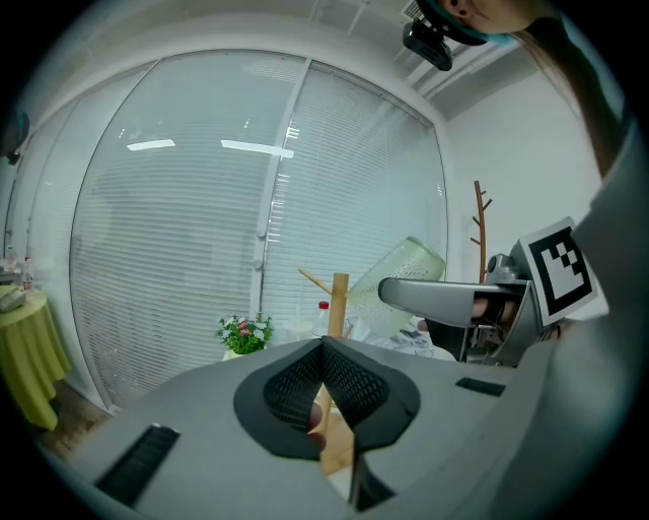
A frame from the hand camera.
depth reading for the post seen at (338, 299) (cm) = 19.6
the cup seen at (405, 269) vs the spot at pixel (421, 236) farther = spot at pixel (421, 236)
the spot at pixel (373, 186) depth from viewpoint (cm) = 67.1
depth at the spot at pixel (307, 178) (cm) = 56.8
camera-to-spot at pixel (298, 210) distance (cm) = 56.0
